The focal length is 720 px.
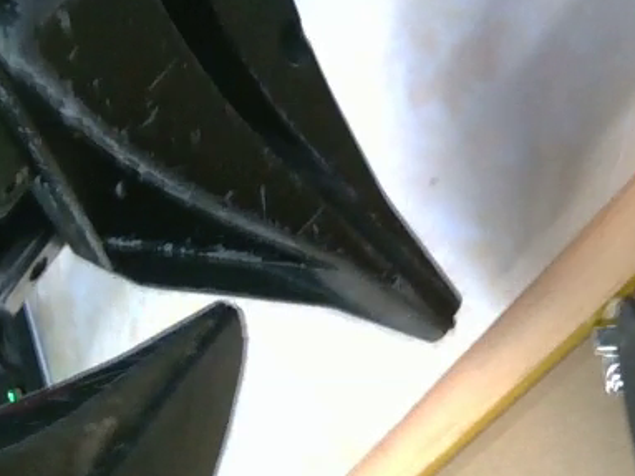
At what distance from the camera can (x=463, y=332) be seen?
19.5cm

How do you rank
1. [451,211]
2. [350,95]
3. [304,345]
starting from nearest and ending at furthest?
[451,211] < [350,95] < [304,345]

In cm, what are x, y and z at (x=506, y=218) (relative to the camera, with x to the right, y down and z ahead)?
(4.9, -0.5, 18.0)

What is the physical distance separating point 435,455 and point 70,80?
139 millimetres

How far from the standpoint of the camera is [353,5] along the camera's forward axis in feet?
0.742

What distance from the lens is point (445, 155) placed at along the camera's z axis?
0.645ft

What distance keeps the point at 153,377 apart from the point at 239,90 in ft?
0.166

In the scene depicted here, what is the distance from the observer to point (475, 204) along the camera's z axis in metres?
0.188

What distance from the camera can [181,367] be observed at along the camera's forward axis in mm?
119

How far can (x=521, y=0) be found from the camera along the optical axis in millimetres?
171

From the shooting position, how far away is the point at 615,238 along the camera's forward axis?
135mm

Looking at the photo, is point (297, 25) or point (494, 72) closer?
point (297, 25)

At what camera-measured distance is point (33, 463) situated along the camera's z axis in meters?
0.080

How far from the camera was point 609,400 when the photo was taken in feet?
0.506

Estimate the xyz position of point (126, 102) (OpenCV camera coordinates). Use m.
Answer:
(-0.026, -0.019, 0.106)

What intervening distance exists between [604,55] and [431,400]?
99 millimetres

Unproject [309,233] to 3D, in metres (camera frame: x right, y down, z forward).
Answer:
(-0.001, -0.001, 0.140)

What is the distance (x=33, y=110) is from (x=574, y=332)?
0.373 feet

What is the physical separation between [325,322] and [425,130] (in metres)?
0.082

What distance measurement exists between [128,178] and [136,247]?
1.7cm

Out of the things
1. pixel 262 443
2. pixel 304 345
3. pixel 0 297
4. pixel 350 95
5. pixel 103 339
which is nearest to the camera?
pixel 0 297

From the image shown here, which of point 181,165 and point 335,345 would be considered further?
point 335,345

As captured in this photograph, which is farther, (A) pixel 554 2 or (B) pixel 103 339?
(B) pixel 103 339
